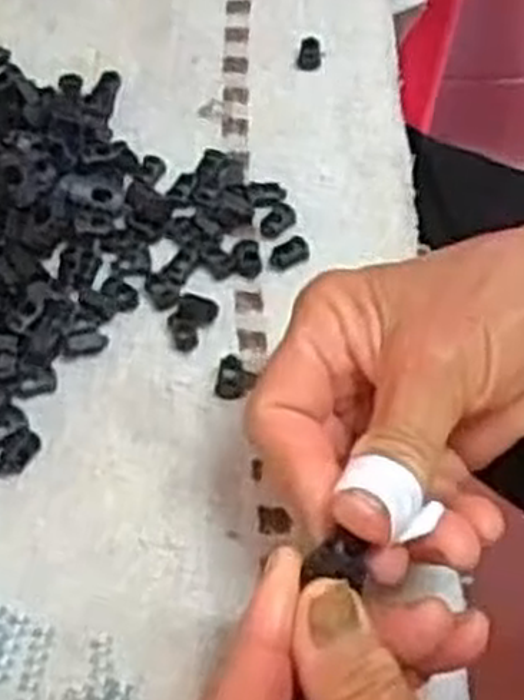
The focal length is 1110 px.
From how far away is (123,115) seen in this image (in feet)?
1.523

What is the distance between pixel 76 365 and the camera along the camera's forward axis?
0.409m

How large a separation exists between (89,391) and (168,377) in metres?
0.029

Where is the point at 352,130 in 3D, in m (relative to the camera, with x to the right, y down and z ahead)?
(0.038, -0.092, 0.456)

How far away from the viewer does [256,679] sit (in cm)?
29.6

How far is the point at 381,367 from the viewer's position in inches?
13.22

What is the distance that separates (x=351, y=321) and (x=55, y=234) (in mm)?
138

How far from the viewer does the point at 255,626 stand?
301mm

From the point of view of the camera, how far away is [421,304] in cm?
33.4

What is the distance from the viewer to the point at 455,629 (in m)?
0.312

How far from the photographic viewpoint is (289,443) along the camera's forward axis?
13.00 inches

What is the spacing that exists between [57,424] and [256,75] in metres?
0.179

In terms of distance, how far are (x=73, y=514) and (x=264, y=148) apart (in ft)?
0.549

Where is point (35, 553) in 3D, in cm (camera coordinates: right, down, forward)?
(-7.4, 6.5, 37.8)

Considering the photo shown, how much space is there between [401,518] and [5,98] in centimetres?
25.6

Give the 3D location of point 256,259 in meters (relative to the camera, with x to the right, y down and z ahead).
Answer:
(-0.002, -0.035, 0.428)

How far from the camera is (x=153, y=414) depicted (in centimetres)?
40.3

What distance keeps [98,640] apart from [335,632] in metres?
0.096
